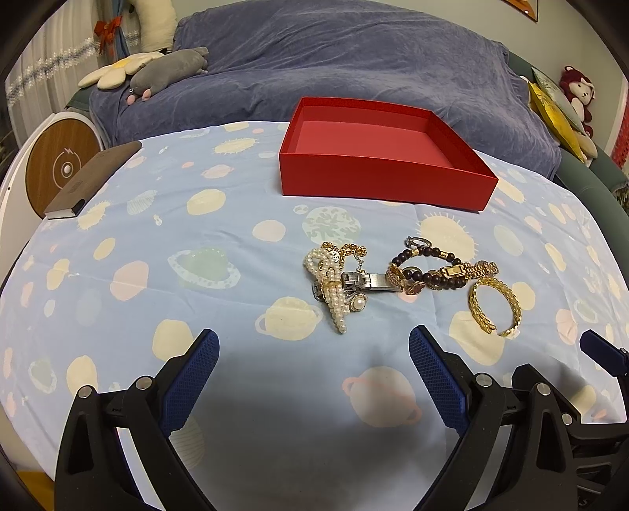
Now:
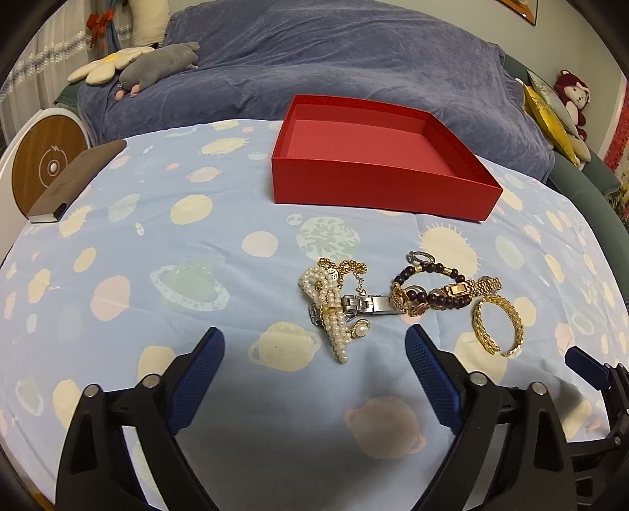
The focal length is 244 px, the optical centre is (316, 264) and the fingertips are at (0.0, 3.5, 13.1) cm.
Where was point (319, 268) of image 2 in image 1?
[322, 250]
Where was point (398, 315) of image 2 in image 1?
[394, 292]
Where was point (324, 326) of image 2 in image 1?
[325, 299]
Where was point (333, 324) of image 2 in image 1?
[332, 295]
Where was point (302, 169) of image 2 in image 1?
[308, 164]
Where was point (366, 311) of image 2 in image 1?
[364, 286]
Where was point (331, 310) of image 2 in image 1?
[331, 283]
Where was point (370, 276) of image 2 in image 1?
[369, 258]
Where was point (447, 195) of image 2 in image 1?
[446, 186]
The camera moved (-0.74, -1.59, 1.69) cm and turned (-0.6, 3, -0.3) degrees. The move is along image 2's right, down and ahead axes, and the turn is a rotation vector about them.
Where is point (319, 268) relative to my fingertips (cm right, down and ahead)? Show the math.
Match in image 1: (322, 250)
Lens distortion: small
Corrected for the turn = (322, 250) rotated by (0.6, -3, 0.3) degrees = (309, 247)
Disparity in y = 247 - 268 = -21 px
Pixels from centre = 247 - 264 = -17 px
Depth = (focal length × move down - pixels from centre × move ahead) / disparity = (244 × (-1.59) - (-17) × 1.69) / (-21) = (-387.96 - (-28.73)) / (-21) = -359.23 / (-21) = 17.1 cm
Right of the camera = (x - centre x) × depth / focal length = (319 - 316) × 17.1 / 244 = 0.2 cm
Down from the camera = (y - centre y) × depth / focal length = (268 - 264) × 17.1 / 244 = 0.3 cm
Offset = (right, down, depth) - fingertips = (0.2, 0.3, 17.1) - (0.0, 3.5, 13.1) = (0.2, -3.2, 4.0) cm
Would the fingertips close on that exact spot? no
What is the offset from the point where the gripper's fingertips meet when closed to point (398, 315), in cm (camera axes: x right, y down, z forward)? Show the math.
Match in image 1: (394, 292)
Lens distortion: small
Corrected for the turn = (394, 292) rotated by (0.6, -3, 0.3) degrees = (380, 289)
Disparity in y = 289 - 315 = -26 px
Pixels from centre = 289 - 264 = 25 px
Depth = (focal length × move down - pixels from centre × move ahead) / disparity = (244 × (-1.59) - 25 × 1.69) / (-26) = (-387.96 - 42.25) / (-26) = -430.21 / (-26) = 16.5 cm
Right of the camera ≈ 5.9 cm
Down from the camera ≈ 3.6 cm
Offset = (right, down, depth) - fingertips = (5.9, 3.6, 16.5) - (0.0, 3.5, 13.1) = (5.9, 0.1, 3.4) cm
Would the fingertips close on that exact spot? no
